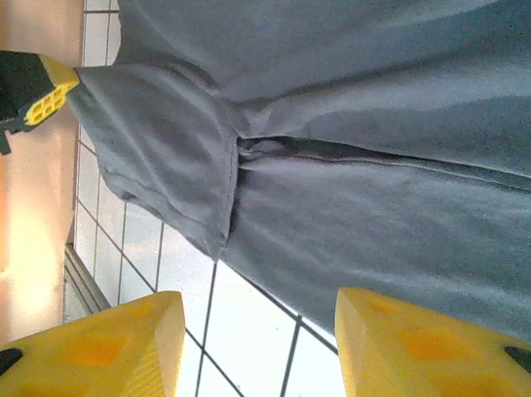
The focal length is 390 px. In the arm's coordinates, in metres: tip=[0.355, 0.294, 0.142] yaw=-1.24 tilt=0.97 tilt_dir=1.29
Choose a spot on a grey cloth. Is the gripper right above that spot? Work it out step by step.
Grey cloth: at (330, 104)
Going straight down, the gripper lands at: (472, 244)
Error right in the image ~ -0.076 m
Error up in the image ~ 0.076 m
Image right, in the arm's axes = (cos(yaw), sin(yaw)) = (cos(-1.24), sin(-1.24)) = (0.325, -0.946)
Image up, in the arm's axes = (-sin(yaw), cos(yaw)) = (0.946, 0.325)
Move = error right * image right + error up * image up = -0.076 * (0.325, -0.946) + 0.076 * (0.946, 0.325) = (0.047, 0.097) m
Goal = tip + move = (0.355, 0.294) + (0.047, 0.097) = (0.402, 0.391) m
Length of the move = sqrt(0.047**2 + 0.097**2) = 0.108 m
Lined up (within 0.02 m)? 0.108 >= 0.02, so no
